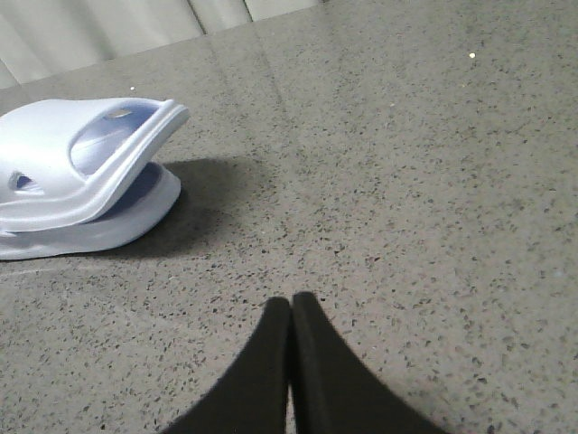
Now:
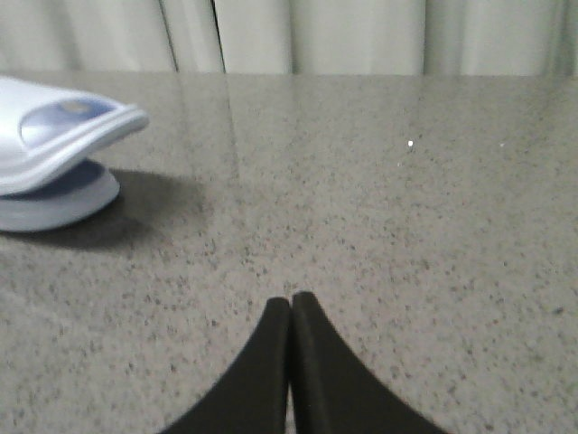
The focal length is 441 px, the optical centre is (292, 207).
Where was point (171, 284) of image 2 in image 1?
[253, 278]
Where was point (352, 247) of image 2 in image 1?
[430, 200]
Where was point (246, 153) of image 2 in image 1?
[293, 113]
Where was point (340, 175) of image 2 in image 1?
[399, 116]
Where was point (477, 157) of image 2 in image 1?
[557, 53]
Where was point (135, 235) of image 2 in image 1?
[206, 231]
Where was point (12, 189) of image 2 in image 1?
[81, 219]
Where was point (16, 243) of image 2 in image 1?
[103, 261]
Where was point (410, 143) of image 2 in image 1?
[472, 55]
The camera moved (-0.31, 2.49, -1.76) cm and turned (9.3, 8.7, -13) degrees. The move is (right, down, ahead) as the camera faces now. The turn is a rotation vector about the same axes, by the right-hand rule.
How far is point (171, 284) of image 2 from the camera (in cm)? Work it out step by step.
Match in image 1: (253, 278)
Lens distortion: small
With the camera's turn undone = (253, 278) rotated by (-9.3, -8.7, 13) degrees = (157, 337)
Shift in y = 337 - 284 = 53 px
Pixels from centre = 337 - 207 = 130 px
Depth = (focal length * move down - pixels from centre * move ahead) / shift = (441 * 2.49 - 130 * (-1.76)) / 53 = (1098.09 - (-228.8)) / 53 = 1326.89 / 53 = 25.0 cm
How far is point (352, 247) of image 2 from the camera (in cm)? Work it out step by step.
Match in image 1: (430, 200)
Lens distortion: small
With the camera's turn undone = (430, 200) rotated by (-9.3, -8.7, 13) degrees = (351, 294)
Shift in y = 294 - 247 = 47 px
Pixels from centre = 294 - 207 = 87 px
Depth = (focal length * move down - pixels from centre * move ahead) / shift = (441 * 2.49 - 87 * (-1.76)) / 47 = (1098.09 - (-153.12)) / 47 = 1251.21 / 47 = 26.6 cm
